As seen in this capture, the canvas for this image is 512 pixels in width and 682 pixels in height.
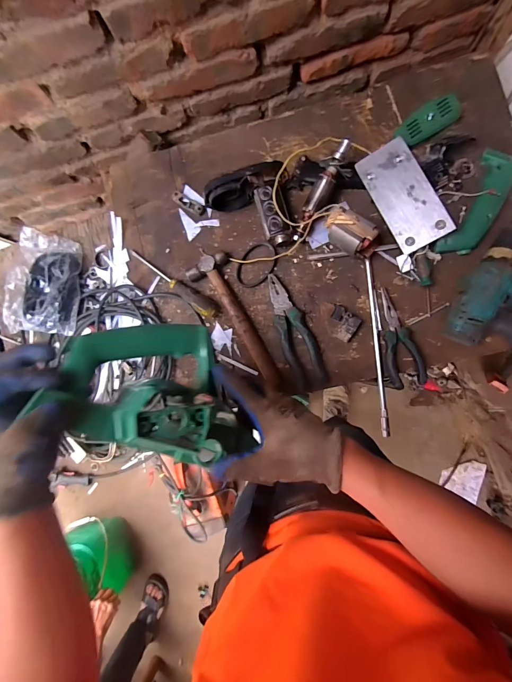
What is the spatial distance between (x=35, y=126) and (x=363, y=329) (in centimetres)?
75.2

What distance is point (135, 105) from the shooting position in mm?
644

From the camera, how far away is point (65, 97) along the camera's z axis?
23.06 inches

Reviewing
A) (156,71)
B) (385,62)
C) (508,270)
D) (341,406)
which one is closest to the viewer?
(508,270)

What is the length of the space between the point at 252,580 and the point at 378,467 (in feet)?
0.589

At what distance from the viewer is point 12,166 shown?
0.716 meters

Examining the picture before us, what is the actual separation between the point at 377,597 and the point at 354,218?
453 millimetres

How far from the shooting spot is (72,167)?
75.9cm

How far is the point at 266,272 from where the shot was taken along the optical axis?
533 mm

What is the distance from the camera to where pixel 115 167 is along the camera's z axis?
0.568 m

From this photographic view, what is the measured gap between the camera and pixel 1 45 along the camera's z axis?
0.485m

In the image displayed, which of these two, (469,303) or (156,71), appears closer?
(469,303)

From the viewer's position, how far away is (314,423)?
1.118ft

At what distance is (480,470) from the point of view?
1220 mm

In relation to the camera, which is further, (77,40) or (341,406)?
(341,406)

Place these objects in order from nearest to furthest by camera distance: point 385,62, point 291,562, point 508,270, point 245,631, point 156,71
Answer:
1. point 245,631
2. point 291,562
3. point 508,270
4. point 156,71
5. point 385,62

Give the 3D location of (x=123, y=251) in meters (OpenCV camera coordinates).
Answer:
(-0.236, -0.160, 0.563)

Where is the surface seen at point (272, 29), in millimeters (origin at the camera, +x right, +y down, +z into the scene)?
(30, -560, 566)

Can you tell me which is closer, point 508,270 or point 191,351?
point 191,351

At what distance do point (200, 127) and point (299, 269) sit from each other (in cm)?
47.6

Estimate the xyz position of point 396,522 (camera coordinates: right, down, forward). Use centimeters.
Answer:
(13.7, 17.8, 30.8)

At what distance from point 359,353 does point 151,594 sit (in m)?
1.498

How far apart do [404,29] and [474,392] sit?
1.143m
